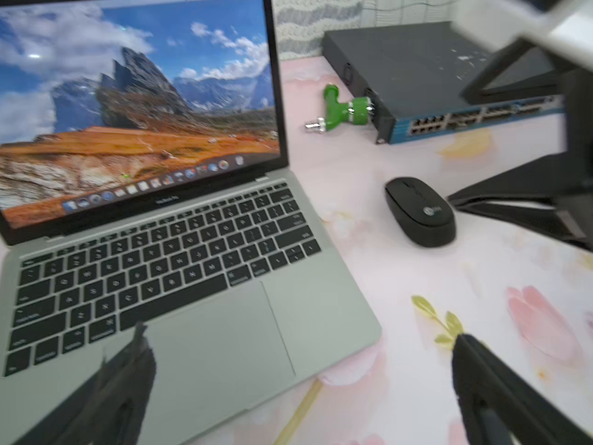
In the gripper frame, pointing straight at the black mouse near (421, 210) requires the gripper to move down.
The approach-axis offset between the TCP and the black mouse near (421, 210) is 230 mm.
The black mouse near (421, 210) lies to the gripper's right.
